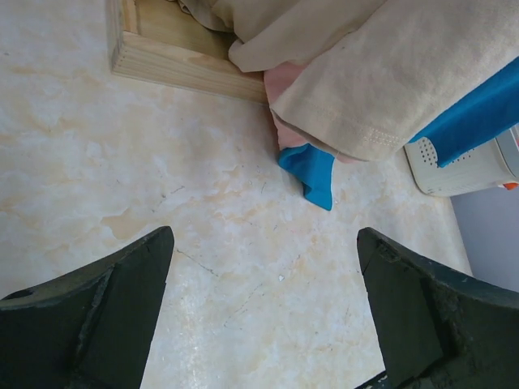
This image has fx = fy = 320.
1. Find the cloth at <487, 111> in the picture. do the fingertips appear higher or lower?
In the picture, the fingertips appear lower than the cloth at <487, 111>.
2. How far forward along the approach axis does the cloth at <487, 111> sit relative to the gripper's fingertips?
The approach depth from the fingertips to the cloth at <487, 111> is about 15.7 centimeters.
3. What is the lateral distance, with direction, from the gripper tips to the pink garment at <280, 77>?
For the fingers to line up with the pink garment at <280, 77>, the hand should shift 1.6 centimeters right.
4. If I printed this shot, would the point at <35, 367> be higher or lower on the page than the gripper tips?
The point at <35, 367> is lower in the shot.
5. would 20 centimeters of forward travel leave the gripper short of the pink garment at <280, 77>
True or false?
true
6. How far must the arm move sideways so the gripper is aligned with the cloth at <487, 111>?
To be in line with the cloth at <487, 111>, the fingertips should slide 19.7 centimeters right.
